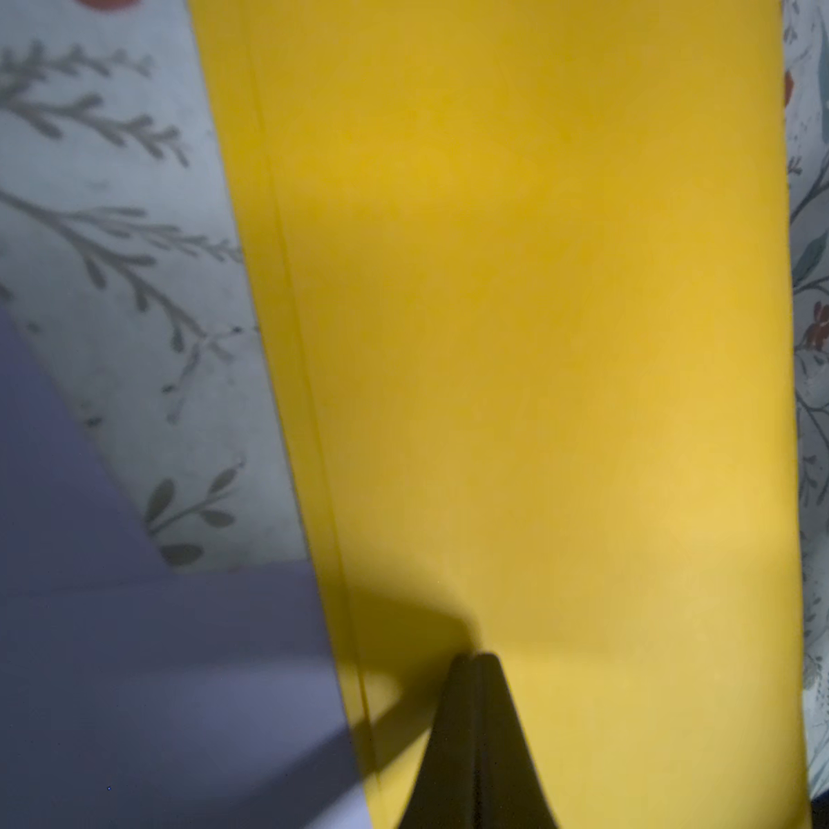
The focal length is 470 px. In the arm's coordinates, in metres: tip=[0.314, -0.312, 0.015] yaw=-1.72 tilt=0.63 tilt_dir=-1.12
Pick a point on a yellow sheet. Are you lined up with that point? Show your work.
Yellow sheet: pixel (505, 174)
Spot straight below the gripper: (462, 666)
Error right in the picture ≈ 0.005 m
Error up in the picture ≈ 0.091 m
Picture right, in the arm's axes = (cos(yaw), sin(yaw)) = (cos(-1.72), sin(-1.72)) = (-0.149, -0.989)
Picture up, in the arm's axes = (-sin(yaw), cos(yaw)) = (0.989, -0.149)
Move = error right * picture right + error up * picture up = 0.005 * (-0.149, -0.989) + 0.091 * (0.989, -0.149) = (0.089, -0.019) m
Target = tip + move = (0.314, -0.312) + (0.089, -0.019) = (0.403, -0.331) m
Length of the move = sqrt(0.089^2 + (-0.019)^2) = 0.091 m
Lined up (within 0.02 m)? 0.091 >= 0.02, so no
